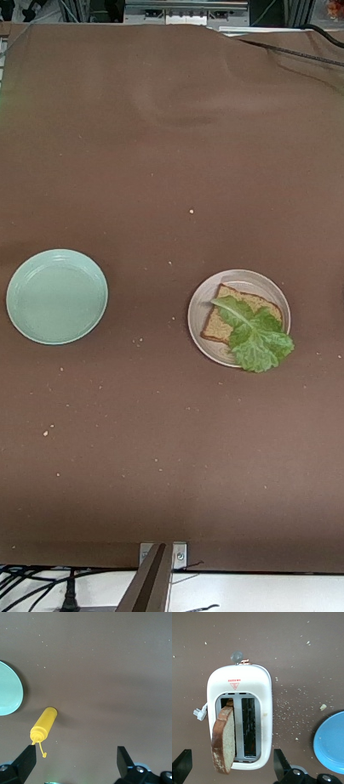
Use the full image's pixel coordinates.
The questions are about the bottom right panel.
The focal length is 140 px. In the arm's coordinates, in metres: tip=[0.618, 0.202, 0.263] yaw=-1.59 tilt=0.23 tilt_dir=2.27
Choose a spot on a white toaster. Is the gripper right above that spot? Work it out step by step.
White toaster: pixel (238, 678)
Spot straight below the gripper: (247, 715)
Gap right in the image ~ -0.014 m
Gap up in the image ~ 0.078 m
Image right, in the arm's axes = (cos(yaw), sin(yaw)) = (cos(-1.59), sin(-1.59)) = (-0.019, -1.000)
Image up, in the arm's axes = (-sin(yaw), cos(yaw)) = (1.000, -0.019)
Move = gap right * image right + gap up * image up = -0.014 * (-0.019, -1.000) + 0.078 * (1.000, -0.019) = (0.078, 0.013) m
Target = tip + move = (0.618, 0.202) + (0.078, 0.013) = (0.696, 0.215) m
Length of the move = sqrt(0.078**2 + 0.013**2) = 0.079 m
Lined up (within 0.02 m)? 0.079 >= 0.02, so no
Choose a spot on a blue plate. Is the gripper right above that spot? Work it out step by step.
Blue plate: pixel (337, 741)
Spot straight below the gripper: (247, 715)
Gap right in the image ~ 0.247 m
Gap up in the image ~ -0.121 m
Image right, in the arm's axes = (cos(yaw), sin(yaw)) = (cos(-1.59), sin(-1.59)) = (-0.019, -1.000)
Image up, in the arm's axes = (-sin(yaw), cos(yaw)) = (1.000, -0.019)
Move = gap right * image right + gap up * image up = 0.247 * (-0.019, -1.000) + (-0.121) * (1.000, -0.019) = (-0.126, -0.245) m
Target = tip + move = (0.618, 0.202) + (-0.126, -0.245) = (0.492, -0.043) m
Length of the move = sqrt((-0.126)**2 + (-0.245)**2) = 0.276 m
Lined up (within 0.02 m)? 0.276 >= 0.02, so no
